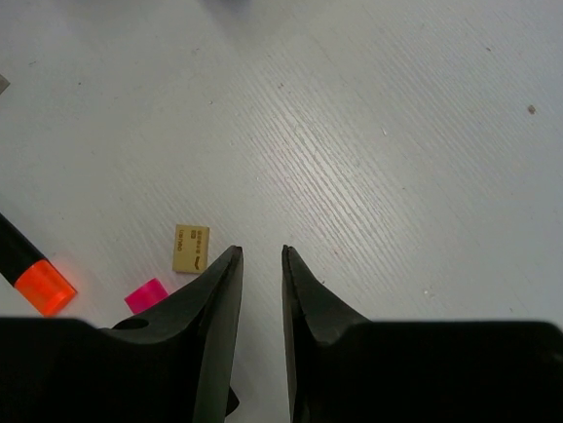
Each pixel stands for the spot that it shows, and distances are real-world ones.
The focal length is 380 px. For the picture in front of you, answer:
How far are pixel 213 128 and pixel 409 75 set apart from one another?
15.1cm

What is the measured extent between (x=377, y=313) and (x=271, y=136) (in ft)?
0.486

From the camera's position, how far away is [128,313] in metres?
0.270

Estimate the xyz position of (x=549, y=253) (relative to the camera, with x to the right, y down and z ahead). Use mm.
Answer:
(195, 31, 275)

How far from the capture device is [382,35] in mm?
288

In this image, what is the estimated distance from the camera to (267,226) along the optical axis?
0.904 feet

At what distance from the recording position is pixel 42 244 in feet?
0.896

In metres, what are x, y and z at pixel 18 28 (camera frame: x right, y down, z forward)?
(-0.201, -0.139, 0.287)

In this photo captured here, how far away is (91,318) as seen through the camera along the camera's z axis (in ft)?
0.883

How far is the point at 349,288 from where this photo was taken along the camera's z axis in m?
0.272

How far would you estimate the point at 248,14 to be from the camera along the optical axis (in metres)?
0.289

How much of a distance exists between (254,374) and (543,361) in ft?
0.851

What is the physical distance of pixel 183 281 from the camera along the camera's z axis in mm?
272

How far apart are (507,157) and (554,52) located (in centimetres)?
9.0

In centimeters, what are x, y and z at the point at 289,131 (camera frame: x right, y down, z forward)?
(0.6, -5.9, 28.1)

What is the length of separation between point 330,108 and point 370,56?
2.01 inches

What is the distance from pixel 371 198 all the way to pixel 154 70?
0.615 ft

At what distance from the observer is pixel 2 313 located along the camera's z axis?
0.269 m
